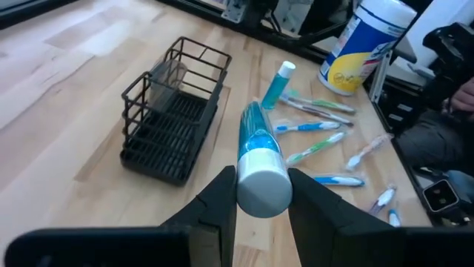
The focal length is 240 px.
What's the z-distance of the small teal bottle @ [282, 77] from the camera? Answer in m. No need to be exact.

Around 0.40 m.

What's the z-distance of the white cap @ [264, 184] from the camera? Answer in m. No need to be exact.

Around 0.09 m.

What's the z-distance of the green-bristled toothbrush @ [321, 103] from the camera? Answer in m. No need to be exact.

Around 0.50 m.

